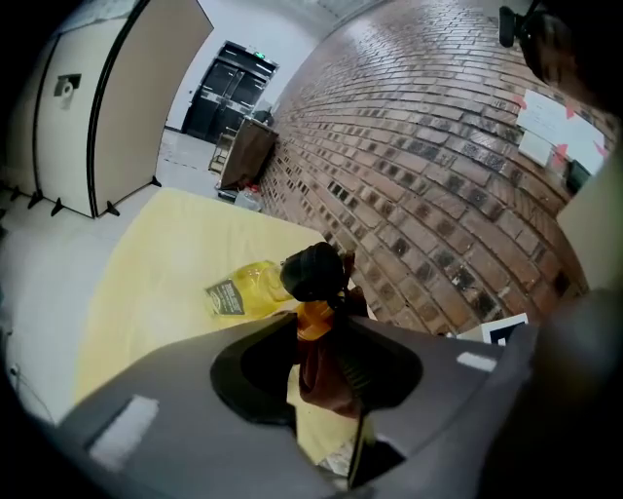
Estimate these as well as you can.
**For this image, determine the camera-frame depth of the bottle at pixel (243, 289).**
11 cm

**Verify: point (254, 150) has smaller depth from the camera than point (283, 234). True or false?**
false

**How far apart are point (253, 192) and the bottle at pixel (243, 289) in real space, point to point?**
149 cm

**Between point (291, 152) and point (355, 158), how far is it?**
86 cm

